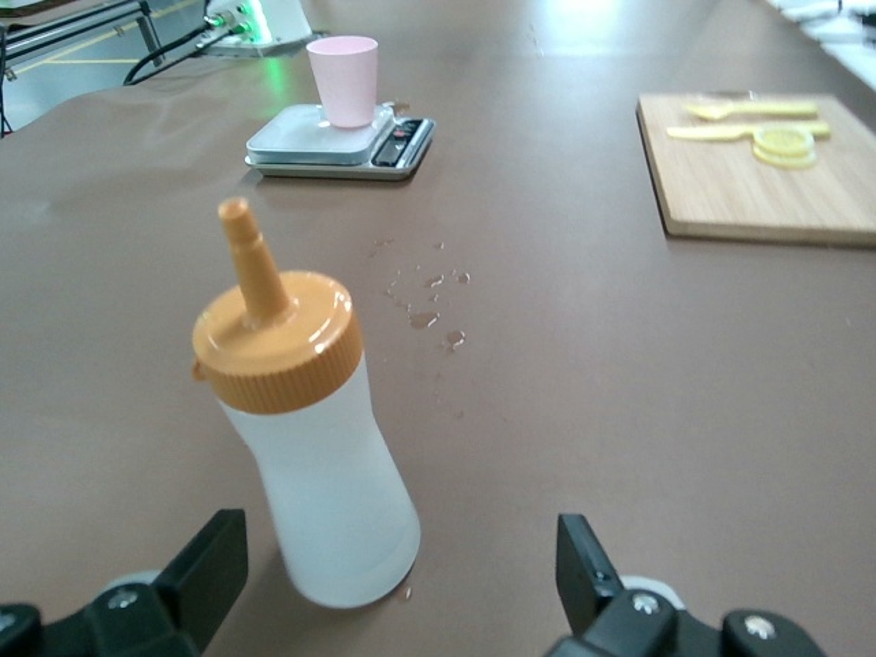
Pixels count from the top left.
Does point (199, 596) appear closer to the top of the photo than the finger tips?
no
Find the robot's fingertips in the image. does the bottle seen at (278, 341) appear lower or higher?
higher
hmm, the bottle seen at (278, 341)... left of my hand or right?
left
